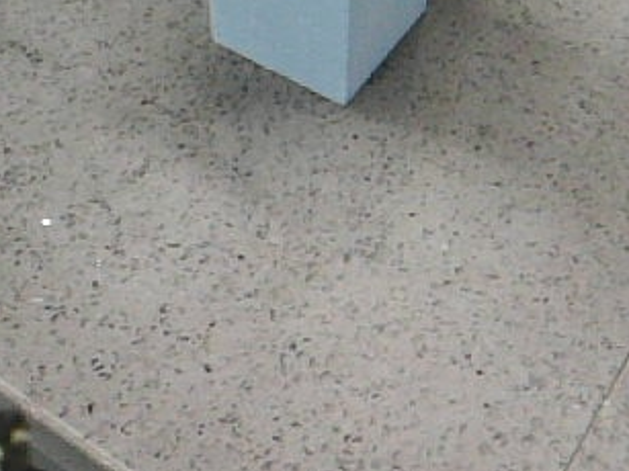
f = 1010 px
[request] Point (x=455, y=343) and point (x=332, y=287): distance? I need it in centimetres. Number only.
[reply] 4.2
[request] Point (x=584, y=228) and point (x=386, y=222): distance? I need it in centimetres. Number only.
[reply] 6.6
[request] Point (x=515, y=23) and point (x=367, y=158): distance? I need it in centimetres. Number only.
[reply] 9.0
